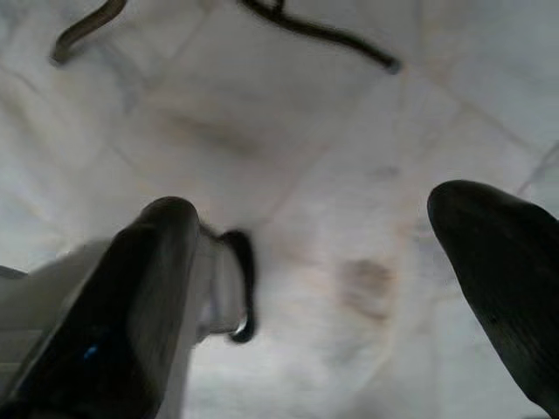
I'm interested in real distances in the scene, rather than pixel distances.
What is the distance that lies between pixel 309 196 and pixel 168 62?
359mm

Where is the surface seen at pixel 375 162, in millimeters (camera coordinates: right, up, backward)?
(165, 75, -613)

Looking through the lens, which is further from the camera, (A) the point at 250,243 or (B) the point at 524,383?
(A) the point at 250,243

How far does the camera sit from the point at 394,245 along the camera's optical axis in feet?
2.010

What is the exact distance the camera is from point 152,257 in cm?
6.7

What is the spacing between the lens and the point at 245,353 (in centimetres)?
62.4

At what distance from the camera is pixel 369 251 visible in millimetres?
615

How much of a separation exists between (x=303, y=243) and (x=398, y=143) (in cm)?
24.0

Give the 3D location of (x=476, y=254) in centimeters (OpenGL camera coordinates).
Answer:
(4.5, -1.1, -8.0)

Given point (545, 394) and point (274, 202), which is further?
point (274, 202)

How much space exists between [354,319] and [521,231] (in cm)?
59.0

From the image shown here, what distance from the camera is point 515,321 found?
0.069 m

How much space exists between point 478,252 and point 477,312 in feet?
0.049

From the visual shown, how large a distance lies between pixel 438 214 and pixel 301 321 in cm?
56.3

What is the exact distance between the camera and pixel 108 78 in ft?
2.115

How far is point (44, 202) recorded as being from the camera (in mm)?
660

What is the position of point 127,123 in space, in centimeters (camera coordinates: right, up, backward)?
(-28.3, 15.2, -64.6)

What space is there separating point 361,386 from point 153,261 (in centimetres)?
65.6

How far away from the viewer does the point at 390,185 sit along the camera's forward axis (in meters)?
0.612

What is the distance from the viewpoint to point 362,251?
2.019 feet

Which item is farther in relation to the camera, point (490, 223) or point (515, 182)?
point (515, 182)
